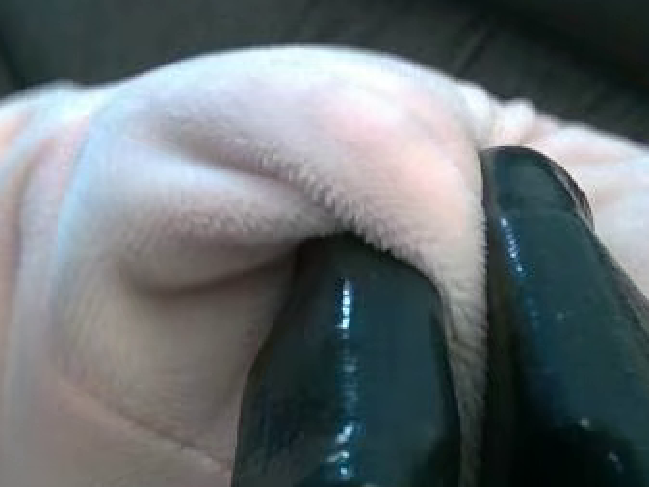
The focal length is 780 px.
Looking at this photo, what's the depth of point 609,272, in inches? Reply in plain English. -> The camera is separated from point 609,272 by 2.7 in.
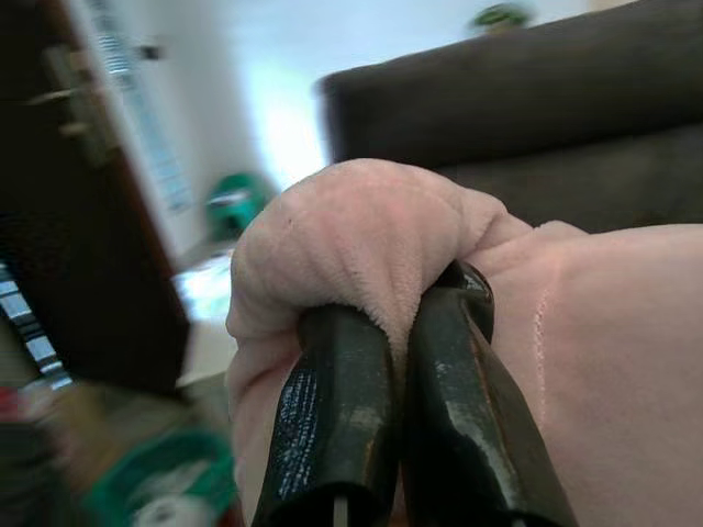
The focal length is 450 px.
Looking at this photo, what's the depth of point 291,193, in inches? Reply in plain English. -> The camera is separated from point 291,193 by 3.4 in.
